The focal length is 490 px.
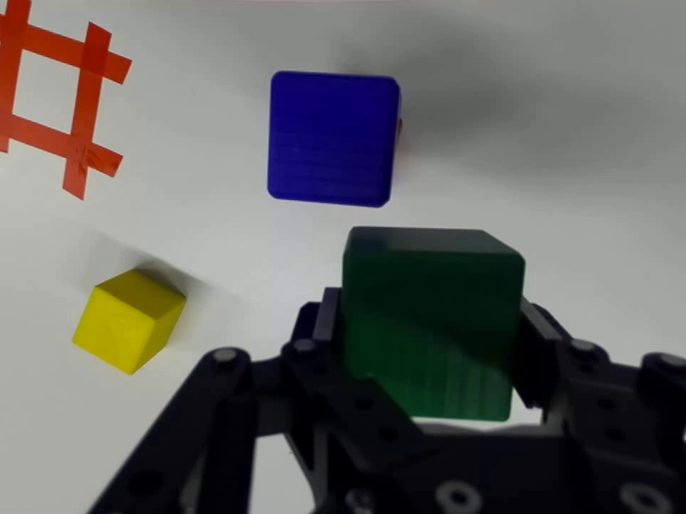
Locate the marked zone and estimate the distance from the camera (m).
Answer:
(45, 136), 0.359 m

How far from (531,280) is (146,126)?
0.294 metres

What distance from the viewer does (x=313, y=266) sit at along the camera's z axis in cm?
35.8

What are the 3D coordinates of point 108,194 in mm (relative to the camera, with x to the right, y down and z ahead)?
(-178, -48, 364)

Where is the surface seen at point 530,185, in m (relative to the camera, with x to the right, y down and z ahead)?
(0.124, -0.047, 0.329)

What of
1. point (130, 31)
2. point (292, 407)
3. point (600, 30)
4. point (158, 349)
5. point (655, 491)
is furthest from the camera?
point (158, 349)

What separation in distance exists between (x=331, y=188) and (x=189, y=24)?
0.214 m

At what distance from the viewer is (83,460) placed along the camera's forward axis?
42.1cm

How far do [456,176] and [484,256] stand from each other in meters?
0.203

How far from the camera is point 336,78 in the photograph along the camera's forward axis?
183 millimetres

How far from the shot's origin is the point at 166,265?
1.218 feet

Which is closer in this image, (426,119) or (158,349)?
(426,119)

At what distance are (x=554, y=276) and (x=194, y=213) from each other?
0.260 m

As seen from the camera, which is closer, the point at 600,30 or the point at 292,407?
the point at 292,407

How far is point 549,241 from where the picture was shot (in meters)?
0.335

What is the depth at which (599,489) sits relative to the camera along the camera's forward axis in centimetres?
7.3

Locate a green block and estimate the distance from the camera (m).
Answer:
[423,299], 0.143 m

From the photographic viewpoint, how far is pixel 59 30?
1.116 feet

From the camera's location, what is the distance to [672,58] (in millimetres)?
303
